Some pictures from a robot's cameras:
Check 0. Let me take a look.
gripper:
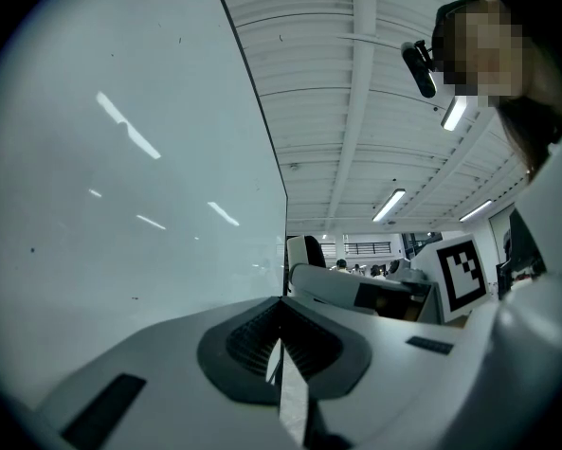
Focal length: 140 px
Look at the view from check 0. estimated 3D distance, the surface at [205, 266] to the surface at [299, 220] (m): 3.09
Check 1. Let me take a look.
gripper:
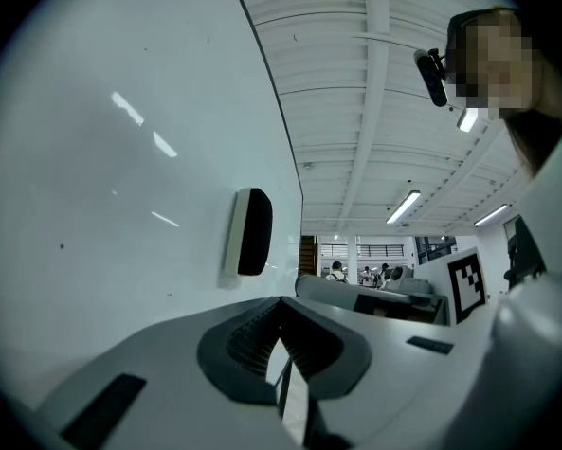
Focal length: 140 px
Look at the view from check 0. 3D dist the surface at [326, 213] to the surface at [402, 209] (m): 1.78
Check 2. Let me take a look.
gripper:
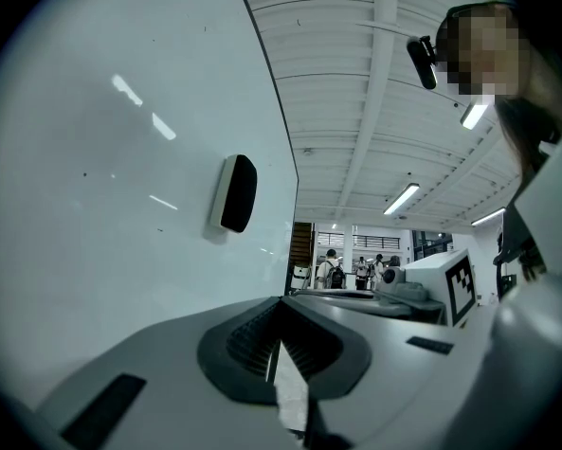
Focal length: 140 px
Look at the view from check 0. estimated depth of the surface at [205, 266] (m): 0.17
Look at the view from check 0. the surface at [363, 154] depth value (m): 1.67
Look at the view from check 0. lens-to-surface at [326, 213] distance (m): 3.14
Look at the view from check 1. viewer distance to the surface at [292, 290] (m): 0.57
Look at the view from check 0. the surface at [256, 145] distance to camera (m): 0.35
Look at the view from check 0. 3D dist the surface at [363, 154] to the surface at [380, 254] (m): 2.67
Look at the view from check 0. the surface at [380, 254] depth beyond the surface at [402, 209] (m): 0.50
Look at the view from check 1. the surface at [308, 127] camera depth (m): 1.40
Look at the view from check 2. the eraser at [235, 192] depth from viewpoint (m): 0.20
